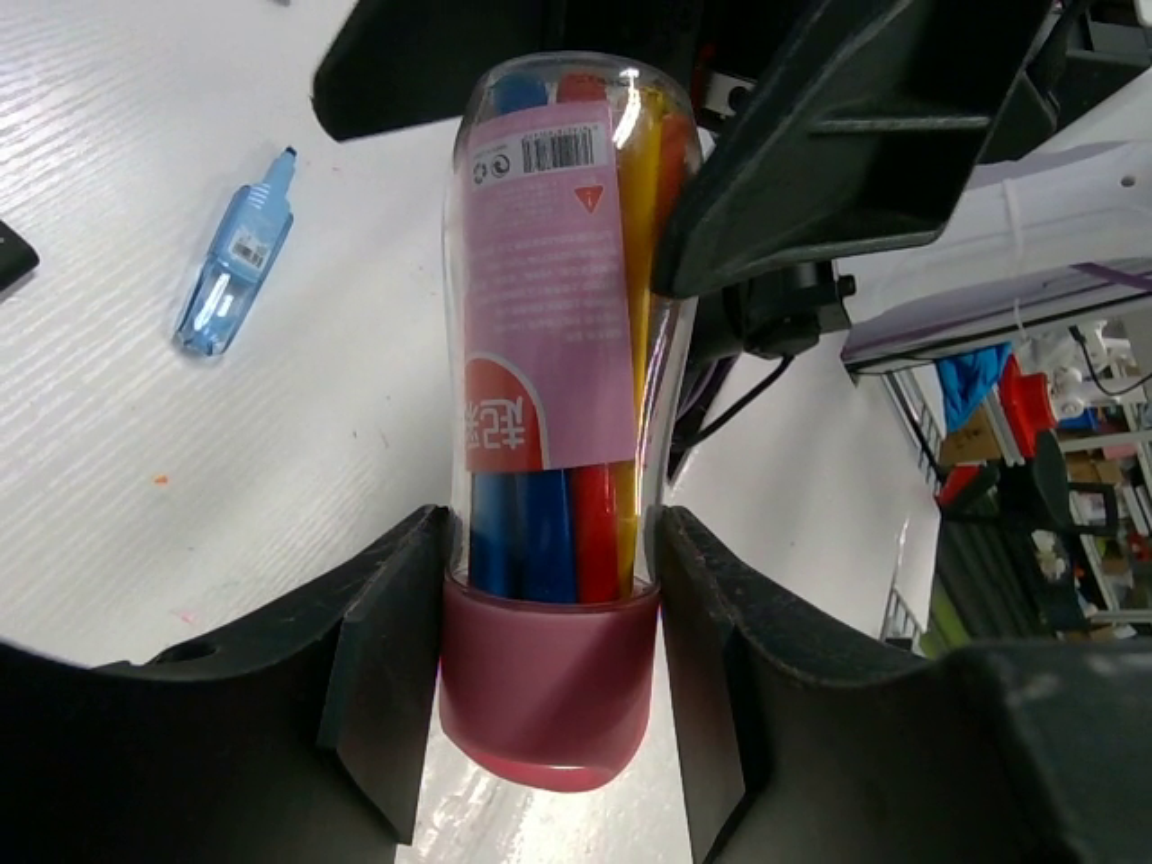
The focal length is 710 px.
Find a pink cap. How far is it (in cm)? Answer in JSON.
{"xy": [546, 684], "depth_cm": 11.8}
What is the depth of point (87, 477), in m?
0.26
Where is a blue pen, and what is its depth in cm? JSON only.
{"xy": [254, 229], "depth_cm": 31.6}
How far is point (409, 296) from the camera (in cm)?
39.0
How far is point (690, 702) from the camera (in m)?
0.10
